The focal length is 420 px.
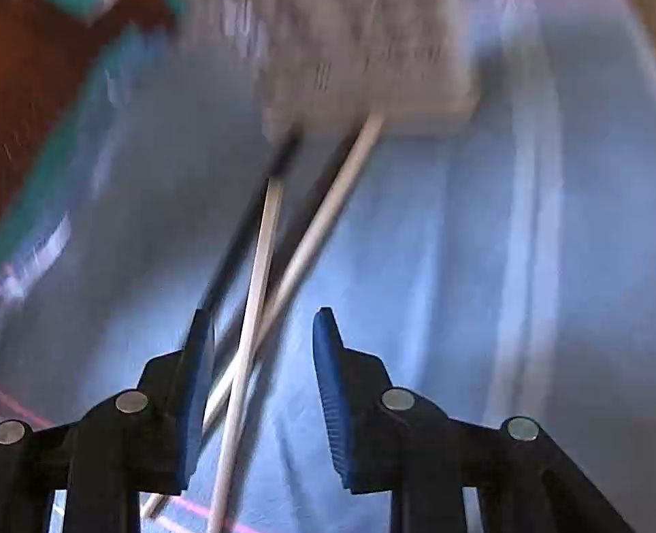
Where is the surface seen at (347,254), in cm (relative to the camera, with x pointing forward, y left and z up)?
(19.8, -0.9, 0.5)

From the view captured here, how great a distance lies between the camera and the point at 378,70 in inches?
7.93

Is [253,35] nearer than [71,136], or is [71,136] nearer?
[253,35]

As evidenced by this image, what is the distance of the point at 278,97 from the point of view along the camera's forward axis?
0.232m

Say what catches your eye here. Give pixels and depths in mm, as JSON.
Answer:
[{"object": "blue striped cloth", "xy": [512, 285], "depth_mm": 165}]

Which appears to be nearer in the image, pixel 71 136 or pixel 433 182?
pixel 433 182

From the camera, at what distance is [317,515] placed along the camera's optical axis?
14.5cm

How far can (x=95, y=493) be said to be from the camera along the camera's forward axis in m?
0.052

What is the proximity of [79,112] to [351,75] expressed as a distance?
24.3 cm

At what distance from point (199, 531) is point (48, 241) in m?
0.216

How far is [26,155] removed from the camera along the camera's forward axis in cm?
22.3

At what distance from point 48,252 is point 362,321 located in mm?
217

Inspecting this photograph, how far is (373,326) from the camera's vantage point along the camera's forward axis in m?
0.177

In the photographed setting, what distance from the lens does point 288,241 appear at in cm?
21.1

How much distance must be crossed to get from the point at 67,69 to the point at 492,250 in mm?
308

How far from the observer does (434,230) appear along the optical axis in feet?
0.621

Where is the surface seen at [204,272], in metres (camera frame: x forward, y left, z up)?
(0.217, 0.066, -0.004)

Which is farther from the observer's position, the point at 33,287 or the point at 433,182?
the point at 33,287
